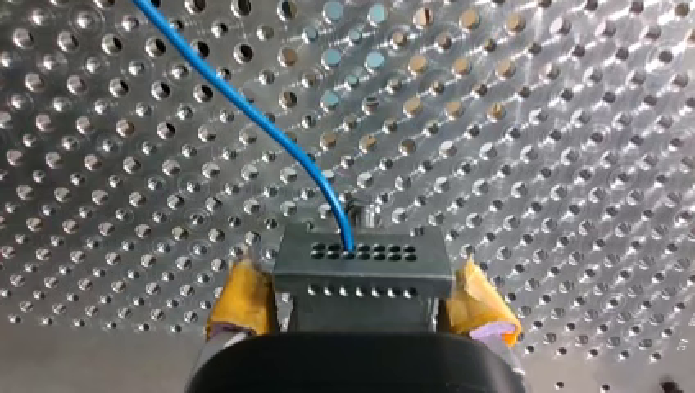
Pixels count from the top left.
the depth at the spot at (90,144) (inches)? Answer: Approximately 9.9 inches
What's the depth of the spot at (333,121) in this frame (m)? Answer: Approximately 0.241 metres
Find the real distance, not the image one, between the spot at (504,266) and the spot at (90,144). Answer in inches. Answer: Approximately 9.0 inches
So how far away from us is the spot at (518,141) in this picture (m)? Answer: Approximately 0.244 metres
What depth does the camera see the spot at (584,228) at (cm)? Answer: Approximately 26.9 centimetres
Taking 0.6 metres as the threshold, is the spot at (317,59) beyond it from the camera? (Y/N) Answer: N
